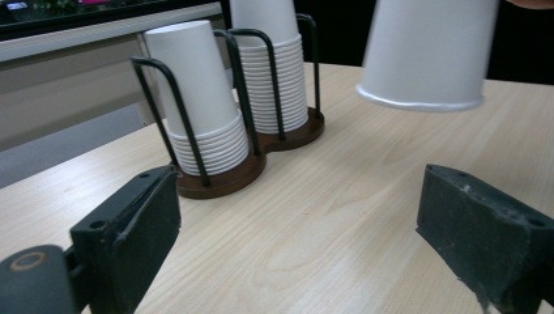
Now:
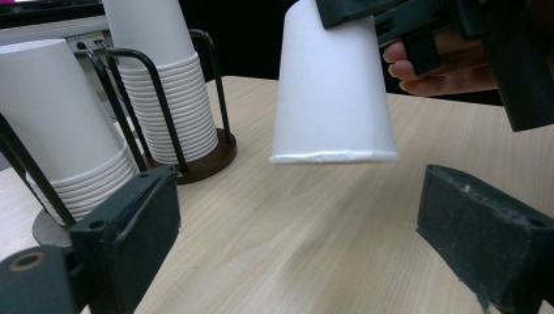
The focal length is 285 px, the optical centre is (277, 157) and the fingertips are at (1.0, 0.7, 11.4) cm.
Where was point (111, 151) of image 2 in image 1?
[231, 115]
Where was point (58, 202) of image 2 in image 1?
[195, 153]
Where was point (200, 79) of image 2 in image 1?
[300, 58]
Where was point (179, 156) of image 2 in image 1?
[280, 126]
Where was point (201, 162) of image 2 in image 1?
[296, 133]
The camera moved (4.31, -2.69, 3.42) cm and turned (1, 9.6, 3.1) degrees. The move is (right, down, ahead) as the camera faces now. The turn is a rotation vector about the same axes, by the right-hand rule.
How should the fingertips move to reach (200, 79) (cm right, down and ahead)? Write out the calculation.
Match in image 1: (300, 58)
Lens distortion: small
Without the rotation = (300, 58) rotated by (-1, -9.6, -3.1) degrees = (247, 64)
Parallax in x = 247 - 200 = 47 px
Pixels from centre = 247 - 277 = -30 px
Depth = (focal length × move right - pixels from centre × move ahead) / parallax = (285 × 4.31 - (-30) × 3.42) / 47 = (1228.35 - (-102.6)) / 47 = 1330.95 / 47 = 28.3 cm
Right of the camera = (x - centre x) × depth / focal length = (200 - 277) × 28.3 / 285 = -7.6 cm
Down from the camera = (y - centre y) × depth / focal length = (79 - 157) × 28.3 / 285 = -7.7 cm
Offset = (right, down, depth) - fingertips = (-7.6, -7.7, 28.3) - (1.0, 0.7, 11.4) = (-8.6, -8.4, 16.9) cm
Between the fingers? no
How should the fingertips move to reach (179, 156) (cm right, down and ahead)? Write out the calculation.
Match in image 1: (280, 126)
Lens distortion: small
Without the rotation = (280, 126) rotated by (-1, -9.6, -3.1) degrees = (230, 132)
Parallax in x = 230 - 179 = 51 px
Pixels from centre = 230 - 277 = -47 px
Depth = (focal length × move right - pixels from centre × move ahead) / parallax = (285 × 4.31 - (-47) × 3.42) / 51 = (1228.35 - (-160.74)) / 51 = 1389.09 / 51 = 27.2 cm
Right of the camera = (x - centre x) × depth / focal length = (179 - 277) × 27.2 / 285 = -9.4 cm
Down from the camera = (y - centre y) × depth / focal length = (156 - 157) × 27.2 / 285 = -0.1 cm
Offset = (right, down, depth) - fingertips = (-9.4, -0.1, 27.2) - (1.0, 0.7, 11.4) = (-10.4, -0.8, 15.8) cm
Between the fingers? no
